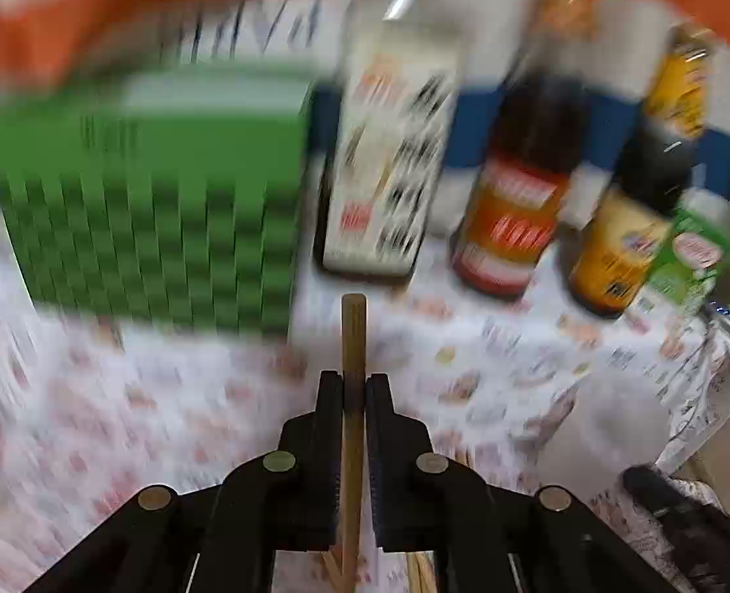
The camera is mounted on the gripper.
### Give me the depth of the tabletop near x=155, y=420. [centimetres] Just the number.
30.2

### I need to know which is nearer the camera, the single wooden chopstick near x=352, y=341 or the spot at pixel x=591, y=231.
single wooden chopstick near x=352, y=341

### At what distance from the camera does the spot at pixel x=376, y=300 appear (centimetres)? Just the number.
26.5

### How far into the scene is the spot at pixel x=558, y=116, counting from the camera (centimetres)? Just the number.
20.8

